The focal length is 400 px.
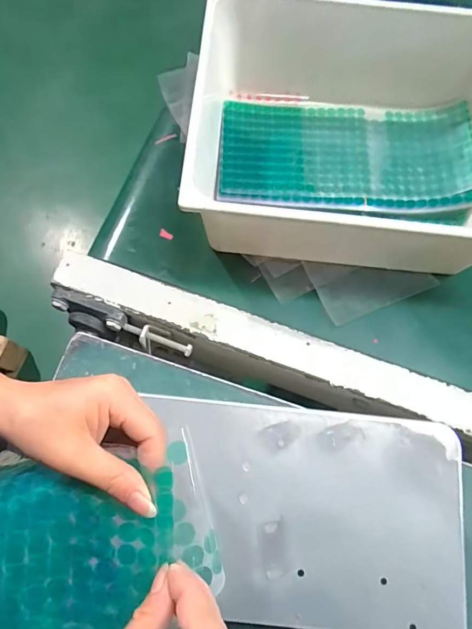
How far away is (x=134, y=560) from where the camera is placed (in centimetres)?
22.1

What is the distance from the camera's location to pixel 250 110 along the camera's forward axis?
0.561 metres

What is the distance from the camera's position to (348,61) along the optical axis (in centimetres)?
53.5

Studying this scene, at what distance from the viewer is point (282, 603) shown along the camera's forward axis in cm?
26.7

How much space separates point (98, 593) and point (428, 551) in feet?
0.752

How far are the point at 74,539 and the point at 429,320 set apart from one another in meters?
0.435

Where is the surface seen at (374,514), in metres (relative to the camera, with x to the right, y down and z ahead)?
(0.104, 0.151, 0.291)

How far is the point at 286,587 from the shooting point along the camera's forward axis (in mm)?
270

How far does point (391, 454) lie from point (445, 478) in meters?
0.042

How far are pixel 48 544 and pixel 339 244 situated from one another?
1.235 feet

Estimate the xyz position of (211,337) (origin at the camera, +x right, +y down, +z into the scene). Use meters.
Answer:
(-0.028, 0.028, 0.457)

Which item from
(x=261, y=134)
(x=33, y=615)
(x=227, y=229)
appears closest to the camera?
(x=33, y=615)

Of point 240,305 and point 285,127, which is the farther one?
point 285,127

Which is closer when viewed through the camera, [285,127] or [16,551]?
[16,551]

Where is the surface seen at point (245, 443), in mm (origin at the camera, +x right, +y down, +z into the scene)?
(7, 101, 302)

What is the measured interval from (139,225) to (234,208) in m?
0.171

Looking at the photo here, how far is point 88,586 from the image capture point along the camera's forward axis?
220 mm

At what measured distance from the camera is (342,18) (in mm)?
500

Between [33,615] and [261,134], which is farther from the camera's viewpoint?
[261,134]

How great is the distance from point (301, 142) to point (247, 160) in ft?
0.234

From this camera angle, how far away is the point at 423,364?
474 millimetres

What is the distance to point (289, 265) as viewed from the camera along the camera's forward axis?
501 mm

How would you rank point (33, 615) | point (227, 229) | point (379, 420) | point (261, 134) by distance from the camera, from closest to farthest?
point (33, 615)
point (379, 420)
point (227, 229)
point (261, 134)
